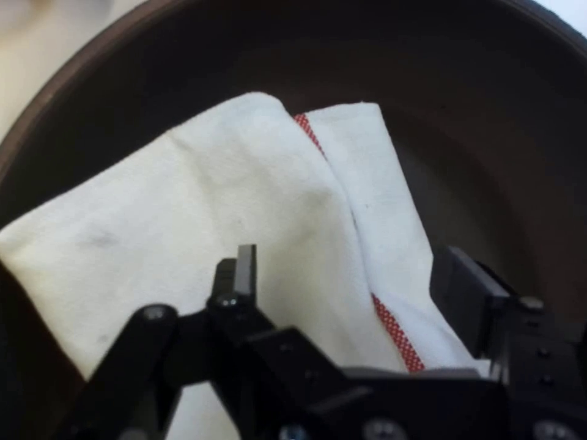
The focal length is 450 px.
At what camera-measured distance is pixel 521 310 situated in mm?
126

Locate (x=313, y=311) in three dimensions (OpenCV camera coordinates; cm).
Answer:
(0.8, 3.6, 17.8)

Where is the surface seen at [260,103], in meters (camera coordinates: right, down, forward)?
(-0.014, -0.049, 0.188)

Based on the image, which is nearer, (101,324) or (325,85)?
(101,324)

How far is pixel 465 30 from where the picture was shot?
205mm

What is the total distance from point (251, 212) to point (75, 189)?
0.226 ft

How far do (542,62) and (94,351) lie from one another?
0.225 metres

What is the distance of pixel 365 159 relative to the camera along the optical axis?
0.680 ft

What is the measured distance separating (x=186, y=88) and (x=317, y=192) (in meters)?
0.075

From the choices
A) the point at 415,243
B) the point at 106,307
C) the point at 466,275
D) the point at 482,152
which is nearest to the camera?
the point at 466,275

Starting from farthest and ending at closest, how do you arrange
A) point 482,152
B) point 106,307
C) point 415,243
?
point 482,152, point 415,243, point 106,307

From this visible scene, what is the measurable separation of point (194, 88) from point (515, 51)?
5.67 inches

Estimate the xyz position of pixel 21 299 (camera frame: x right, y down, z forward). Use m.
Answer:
(-0.108, 0.032, 0.171)

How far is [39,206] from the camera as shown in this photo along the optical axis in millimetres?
172

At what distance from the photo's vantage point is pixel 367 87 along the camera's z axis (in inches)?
8.99

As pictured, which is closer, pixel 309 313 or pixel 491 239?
pixel 309 313

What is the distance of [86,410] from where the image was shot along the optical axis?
0.080 metres

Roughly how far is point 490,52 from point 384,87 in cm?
4.8

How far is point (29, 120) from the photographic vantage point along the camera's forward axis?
153mm

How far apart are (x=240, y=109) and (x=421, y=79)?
0.316ft

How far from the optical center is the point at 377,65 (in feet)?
0.725

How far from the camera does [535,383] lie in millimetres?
90

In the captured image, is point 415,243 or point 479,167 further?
point 479,167
